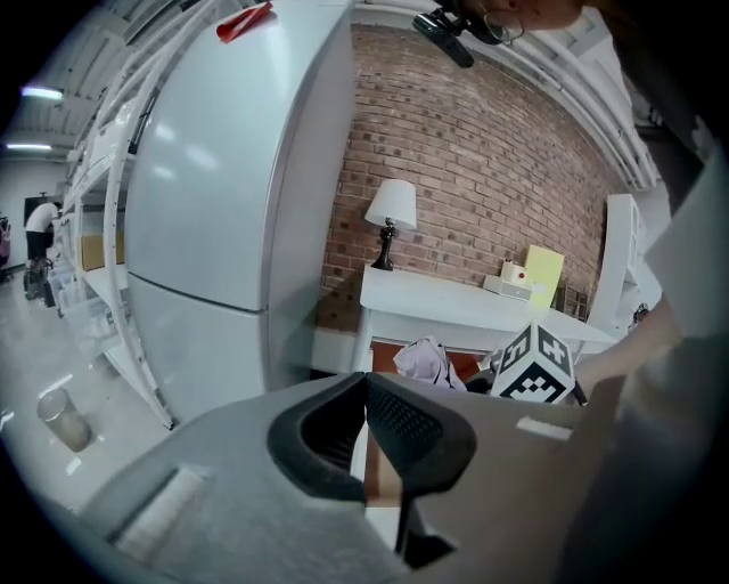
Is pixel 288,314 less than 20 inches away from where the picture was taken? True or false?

True.

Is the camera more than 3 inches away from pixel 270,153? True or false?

True.

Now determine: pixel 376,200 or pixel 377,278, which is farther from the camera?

Pixel 376,200.

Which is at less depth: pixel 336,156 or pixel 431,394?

Pixel 431,394.

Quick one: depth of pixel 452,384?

8.2 inches.

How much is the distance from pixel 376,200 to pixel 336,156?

8.8 inches.

